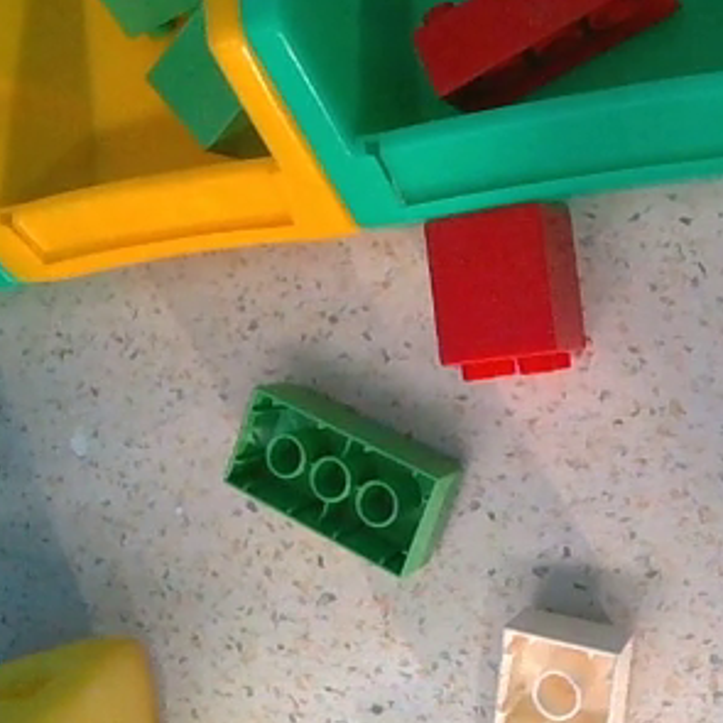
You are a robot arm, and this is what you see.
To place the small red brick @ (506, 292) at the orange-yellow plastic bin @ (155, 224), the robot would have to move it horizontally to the left in the image.
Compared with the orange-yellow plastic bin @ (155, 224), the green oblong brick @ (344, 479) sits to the right in the photo.
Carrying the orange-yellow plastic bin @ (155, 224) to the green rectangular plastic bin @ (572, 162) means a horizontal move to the right in the frame.
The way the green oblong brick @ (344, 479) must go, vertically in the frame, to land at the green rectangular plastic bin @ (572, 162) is up.
